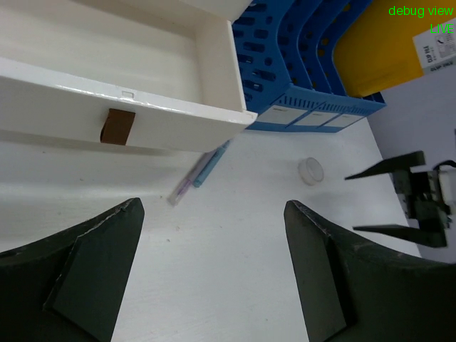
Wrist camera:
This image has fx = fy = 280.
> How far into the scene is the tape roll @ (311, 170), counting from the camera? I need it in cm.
Roughly 54.2 cm.
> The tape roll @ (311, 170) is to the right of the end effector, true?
Yes.
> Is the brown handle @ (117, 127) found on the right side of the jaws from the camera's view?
No.
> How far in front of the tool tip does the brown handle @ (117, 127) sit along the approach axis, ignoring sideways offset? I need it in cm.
8.9 cm along the approach axis.
